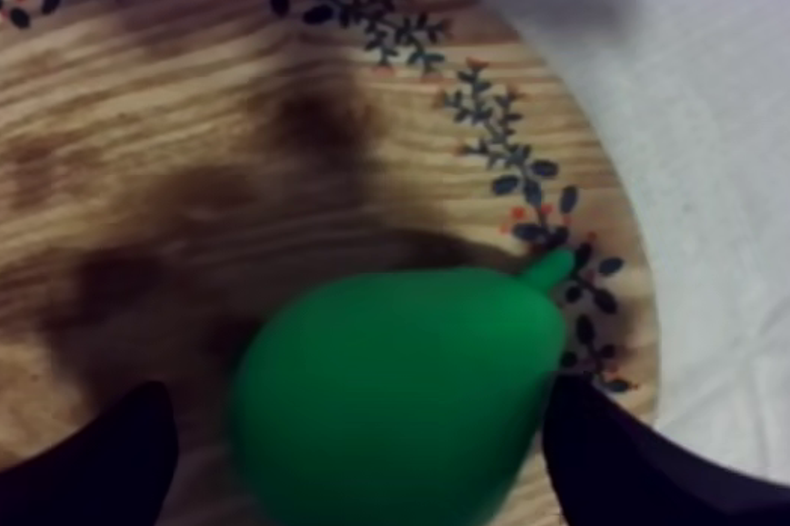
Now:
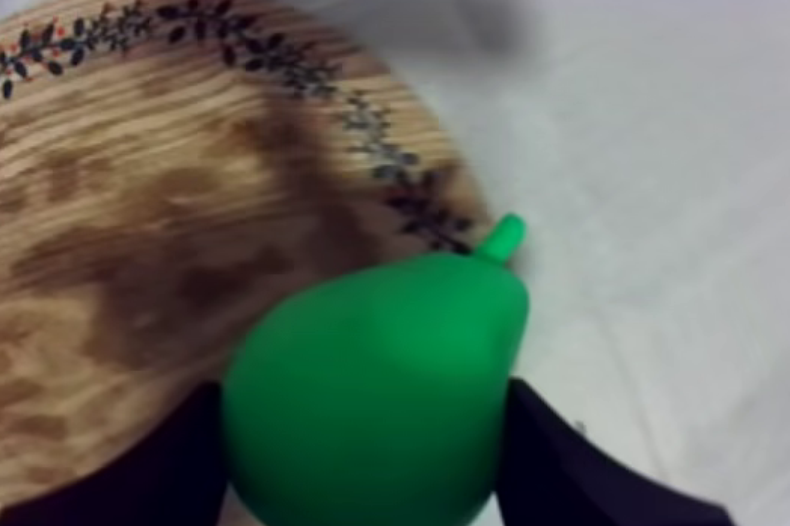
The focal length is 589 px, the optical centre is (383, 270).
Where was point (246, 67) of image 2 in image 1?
[306, 17]
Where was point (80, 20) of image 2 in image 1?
out of view
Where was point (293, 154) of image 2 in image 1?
[375, 152]
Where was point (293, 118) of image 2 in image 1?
[377, 97]
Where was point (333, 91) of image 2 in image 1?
[438, 61]
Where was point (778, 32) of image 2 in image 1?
out of view
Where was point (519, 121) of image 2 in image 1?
[680, 121]
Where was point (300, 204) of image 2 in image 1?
[382, 227]
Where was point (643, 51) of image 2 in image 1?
out of view
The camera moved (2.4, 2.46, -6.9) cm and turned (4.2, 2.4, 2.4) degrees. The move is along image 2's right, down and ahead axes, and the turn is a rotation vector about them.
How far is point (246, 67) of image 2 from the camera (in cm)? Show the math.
Match in image 1: (306, 17)
Lens distortion: too large to triangulate
Depth by eye ≈ 20.3 cm
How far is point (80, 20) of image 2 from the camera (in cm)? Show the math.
Match in image 1: out of view, so can't triangulate
Depth by eye ≈ 18.8 cm
